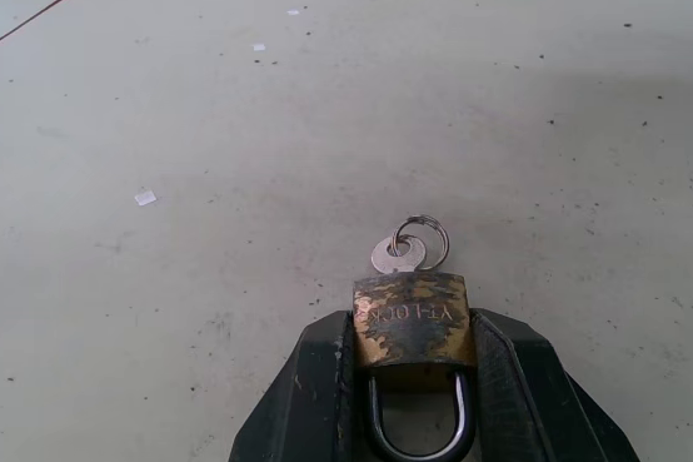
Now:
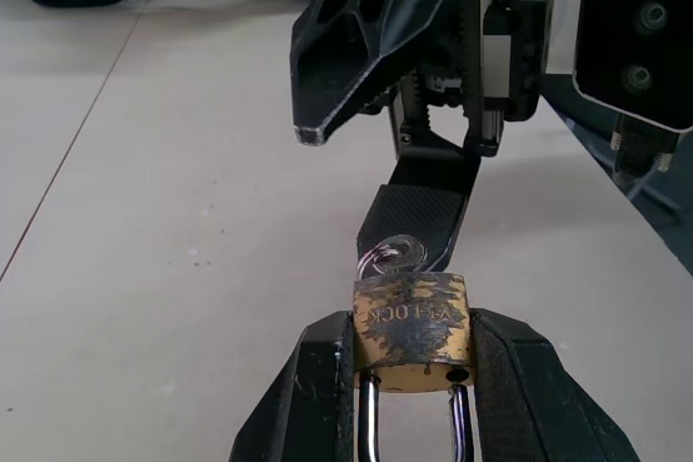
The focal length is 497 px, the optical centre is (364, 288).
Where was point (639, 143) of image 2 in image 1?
moved
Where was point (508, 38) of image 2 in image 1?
out of view
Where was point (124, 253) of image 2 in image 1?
[145, 33]
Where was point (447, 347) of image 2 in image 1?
moved
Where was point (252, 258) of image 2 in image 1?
[320, 64]
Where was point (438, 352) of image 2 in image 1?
moved
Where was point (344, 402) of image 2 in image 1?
on the gripper
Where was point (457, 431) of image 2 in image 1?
on the gripper
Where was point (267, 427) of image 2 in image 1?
on the gripper
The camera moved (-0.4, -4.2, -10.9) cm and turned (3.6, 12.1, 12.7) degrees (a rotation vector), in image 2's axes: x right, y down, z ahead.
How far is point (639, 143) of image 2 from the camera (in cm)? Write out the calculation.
Same point in image 1: it moved, so can't triangulate
Estimated depth ≈ 15.8 cm
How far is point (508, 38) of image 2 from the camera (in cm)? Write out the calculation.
Same point in image 1: out of view, so can't triangulate
Estimated depth ≈ 12.6 cm
